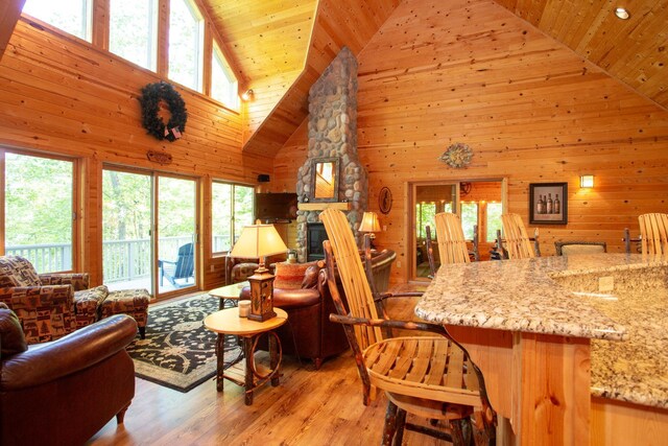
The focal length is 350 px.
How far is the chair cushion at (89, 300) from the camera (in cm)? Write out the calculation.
Endpoints: (73, 302), (108, 294)
Real size ≈ 35.7 cm
Size in the image = √((108 − 73)² + (302 − 294)²) = 36 px
Distance = focal length × real size / size in the image = 350 × 35.7 / 36 = 347.1 cm
